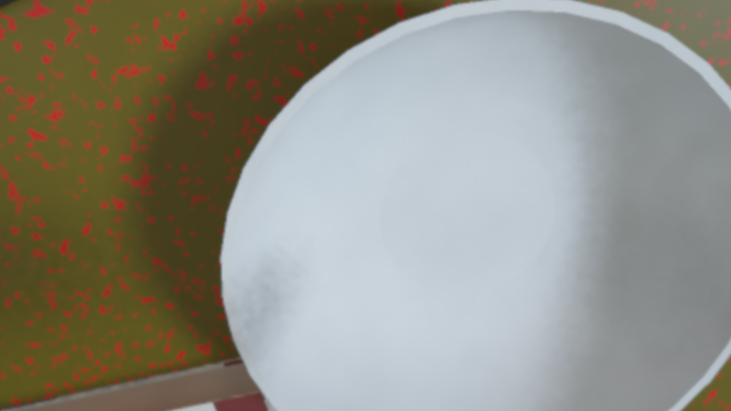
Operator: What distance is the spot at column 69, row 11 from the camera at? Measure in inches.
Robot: 7.7 in
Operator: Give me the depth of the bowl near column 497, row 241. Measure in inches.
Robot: 9.0 in
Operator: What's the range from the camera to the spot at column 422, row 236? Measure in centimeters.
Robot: 22.7 cm
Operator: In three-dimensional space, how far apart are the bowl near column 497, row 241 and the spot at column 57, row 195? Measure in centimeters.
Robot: 16.0 cm
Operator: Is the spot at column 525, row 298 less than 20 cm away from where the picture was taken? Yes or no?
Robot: No
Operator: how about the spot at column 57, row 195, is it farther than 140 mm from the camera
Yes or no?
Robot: Yes
